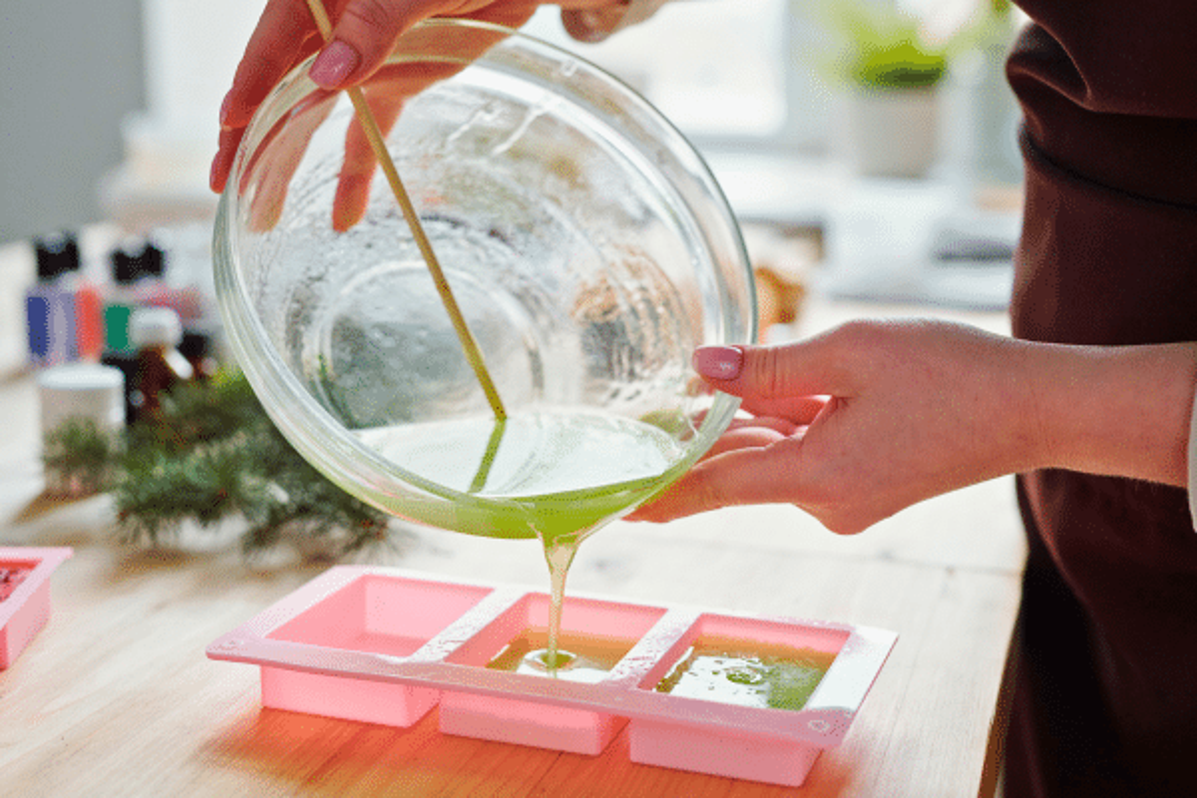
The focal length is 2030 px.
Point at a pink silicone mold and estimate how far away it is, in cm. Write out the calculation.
Position in the image: (471, 621)
Endpoints: (220, 639), (854, 705)
Apparent size = sqrt((854 - 220)**2 + (705 - 639)**2) = 637 px
True size ~ 20.9 cm
Distance from the camera = focal length * true size / apparent size = 2030 * 20.9 / 637 = 66.6 cm
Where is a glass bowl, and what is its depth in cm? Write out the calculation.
Position in the image: (519, 272)
Endpoints: (236, 160), (731, 415)
Apparent size = sqrt((731 - 236)**2 + (415 - 160)**2) = 557 px
True size ~ 21.0 cm
Distance from the camera = focal length * true size / apparent size = 2030 * 21.0 / 557 = 76.5 cm
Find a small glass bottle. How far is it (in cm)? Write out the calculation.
Position in the image: (52, 302)
Endpoints: (48, 364), (56, 234)
Apparent size = sqrt((56 - 48)**2 + (364 - 234)**2) = 130 px
True size ~ 7.1 cm
Distance from the camera = focal length * true size / apparent size = 2030 * 7.1 / 130 = 110.9 cm
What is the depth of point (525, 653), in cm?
70.0
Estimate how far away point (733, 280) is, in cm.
75.5
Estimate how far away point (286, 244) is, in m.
0.723
